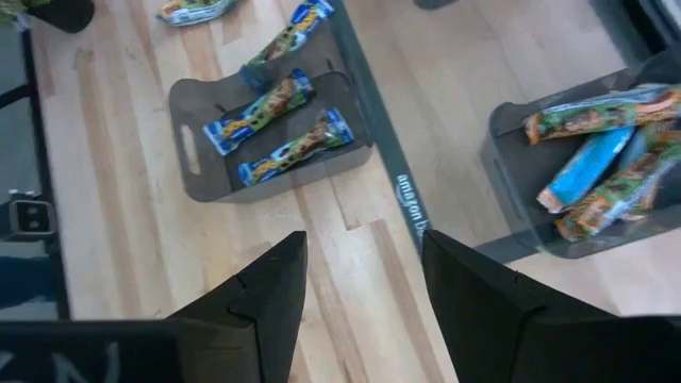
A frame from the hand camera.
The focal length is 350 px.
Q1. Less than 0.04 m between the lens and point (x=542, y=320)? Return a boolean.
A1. False

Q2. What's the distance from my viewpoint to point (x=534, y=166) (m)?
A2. I'd say 0.352 m.

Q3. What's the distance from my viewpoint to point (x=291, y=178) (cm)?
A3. Close to 37.5 cm.

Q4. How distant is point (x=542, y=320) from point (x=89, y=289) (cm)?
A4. Estimated: 51.4 cm.

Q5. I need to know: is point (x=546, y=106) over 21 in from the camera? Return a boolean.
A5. False

